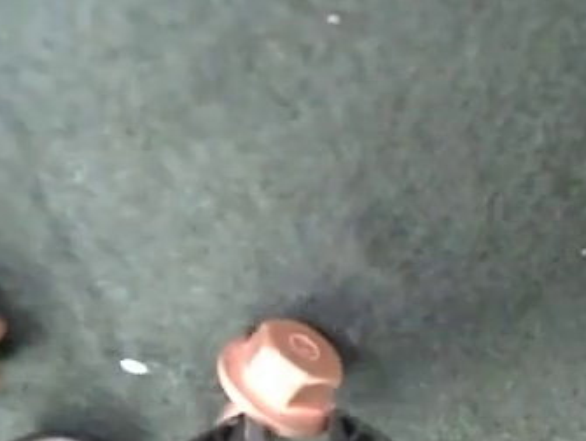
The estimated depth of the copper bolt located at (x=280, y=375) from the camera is 11 centimeters.
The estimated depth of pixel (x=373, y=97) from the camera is 11 centimeters.
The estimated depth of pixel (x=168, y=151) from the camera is 12 centimeters.
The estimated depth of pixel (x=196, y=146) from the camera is 12 centimeters.
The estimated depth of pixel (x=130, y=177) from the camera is 12 centimeters.
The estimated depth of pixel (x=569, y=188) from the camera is 12 centimeters.
